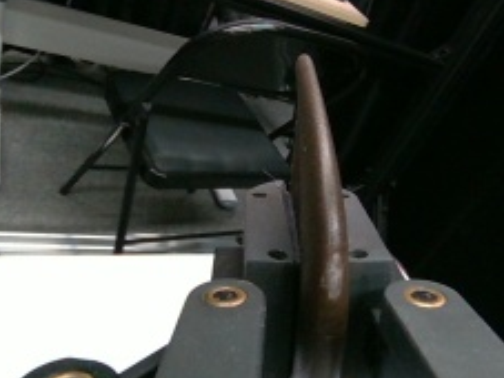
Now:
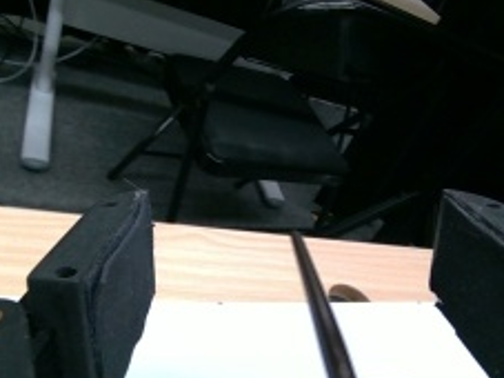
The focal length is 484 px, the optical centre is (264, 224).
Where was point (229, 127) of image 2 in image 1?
[171, 141]
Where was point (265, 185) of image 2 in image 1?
[216, 189]
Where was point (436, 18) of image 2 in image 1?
[364, 22]
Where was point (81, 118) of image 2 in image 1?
[29, 135]
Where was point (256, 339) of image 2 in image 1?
hidden
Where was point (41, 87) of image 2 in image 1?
out of view
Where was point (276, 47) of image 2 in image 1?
[206, 66]
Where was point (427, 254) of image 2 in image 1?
hidden
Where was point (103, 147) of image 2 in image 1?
[54, 162]
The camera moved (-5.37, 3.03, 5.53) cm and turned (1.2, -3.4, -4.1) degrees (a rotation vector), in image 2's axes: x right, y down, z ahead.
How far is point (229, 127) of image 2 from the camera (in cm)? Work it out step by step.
Same point in image 1: (171, 141)
Lens distortion: small
With the camera's turn undone = (171, 141) rotated by (-1.2, 3.4, 4.1) degrees = (206, 147)
Shift in x = 206 - 229 = -23 px
Pixels from centre = 206 - 264 = -58 px
Depth = (focal length * move right - pixels from centre * move ahead) / shift = (484 * (-5.37) - (-58) * 5.53) / (-23) = (-2599.08 - (-320.74)) / (-23) = -2278.34 / (-23) = 99.1 cm
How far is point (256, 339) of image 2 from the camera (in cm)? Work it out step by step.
Same point in image 1: hidden, so can't triangulate
Depth by eye ≈ 34.0 cm
